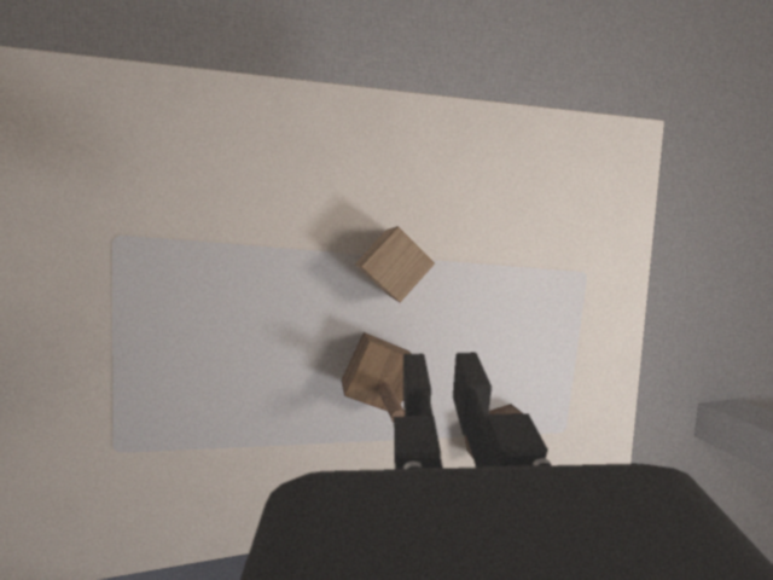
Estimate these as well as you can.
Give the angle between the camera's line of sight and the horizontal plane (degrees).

76 degrees

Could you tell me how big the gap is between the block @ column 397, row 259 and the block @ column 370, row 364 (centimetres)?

4.7 cm

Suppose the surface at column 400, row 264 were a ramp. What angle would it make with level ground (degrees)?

0 degrees

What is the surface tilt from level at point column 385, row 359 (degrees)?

0 degrees

